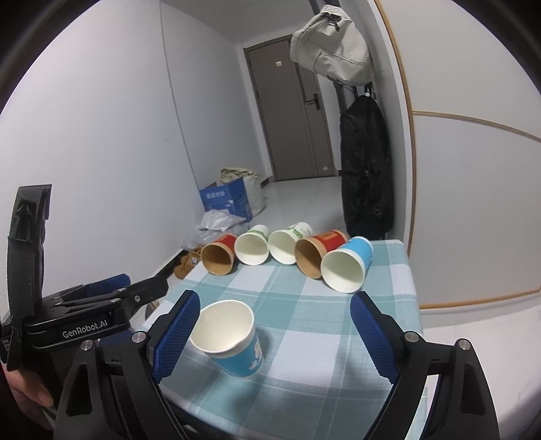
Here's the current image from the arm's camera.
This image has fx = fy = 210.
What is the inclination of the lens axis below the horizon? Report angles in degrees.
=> Approximately 21°.
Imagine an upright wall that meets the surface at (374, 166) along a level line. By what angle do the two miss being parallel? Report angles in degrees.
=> Approximately 5°.
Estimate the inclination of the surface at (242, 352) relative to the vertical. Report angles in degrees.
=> Approximately 6°.
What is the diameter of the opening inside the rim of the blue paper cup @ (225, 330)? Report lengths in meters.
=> Approximately 0.062 m.
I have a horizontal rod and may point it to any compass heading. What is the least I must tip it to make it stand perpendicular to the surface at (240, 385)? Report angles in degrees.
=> Approximately 90°.
